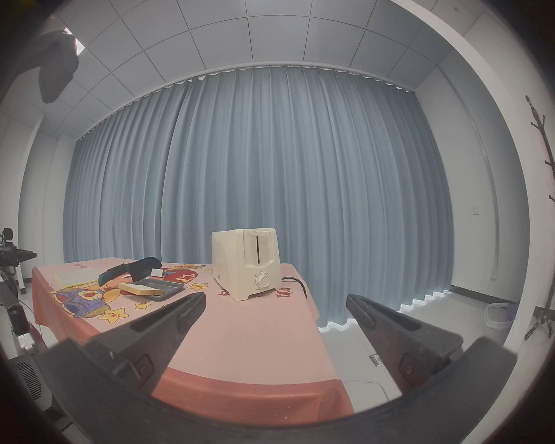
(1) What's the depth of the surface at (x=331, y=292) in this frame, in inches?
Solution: About 46.7 inches
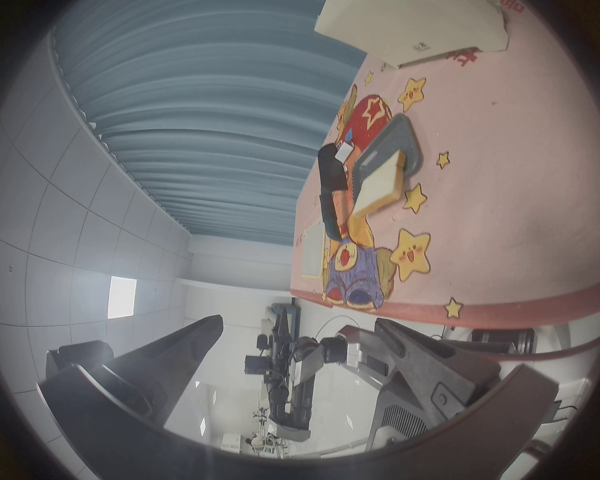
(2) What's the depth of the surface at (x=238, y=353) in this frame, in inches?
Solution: About 129.7 inches
